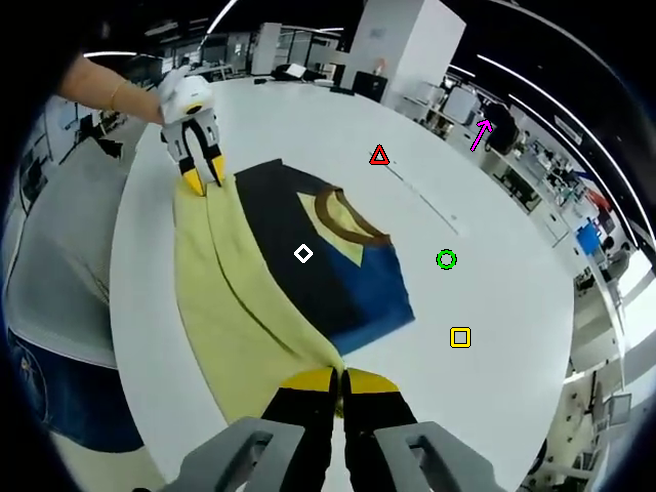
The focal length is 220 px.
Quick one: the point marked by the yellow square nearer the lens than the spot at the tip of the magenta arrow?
yes
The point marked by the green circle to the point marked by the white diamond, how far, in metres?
0.225 m
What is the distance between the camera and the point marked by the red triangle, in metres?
0.494 m
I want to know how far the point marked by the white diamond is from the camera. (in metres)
0.262 m
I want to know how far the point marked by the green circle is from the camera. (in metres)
0.320 m
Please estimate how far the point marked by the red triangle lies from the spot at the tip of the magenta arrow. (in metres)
2.072 m
